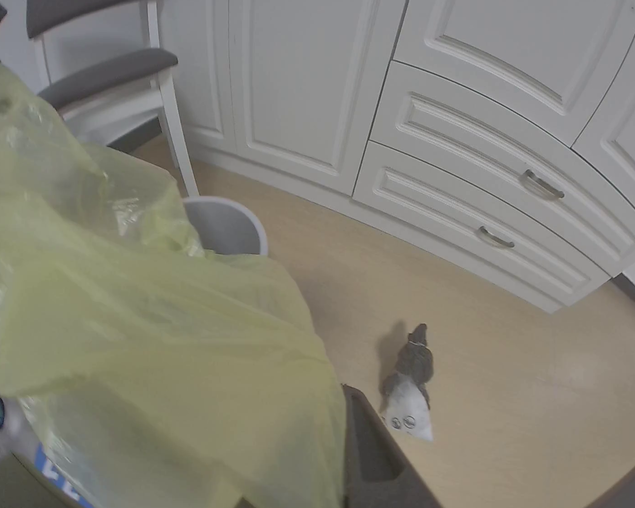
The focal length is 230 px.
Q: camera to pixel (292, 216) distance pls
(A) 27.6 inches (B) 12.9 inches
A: (A) 27.6 inches
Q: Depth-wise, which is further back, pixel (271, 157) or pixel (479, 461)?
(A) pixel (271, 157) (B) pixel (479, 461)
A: (A) pixel (271, 157)
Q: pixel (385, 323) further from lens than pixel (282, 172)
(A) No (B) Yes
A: (A) No
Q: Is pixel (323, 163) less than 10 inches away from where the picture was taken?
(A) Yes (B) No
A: (B) No
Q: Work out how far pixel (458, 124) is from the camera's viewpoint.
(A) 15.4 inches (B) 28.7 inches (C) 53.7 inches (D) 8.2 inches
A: (A) 15.4 inches
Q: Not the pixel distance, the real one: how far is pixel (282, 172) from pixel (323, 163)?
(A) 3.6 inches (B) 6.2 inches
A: (B) 6.2 inches
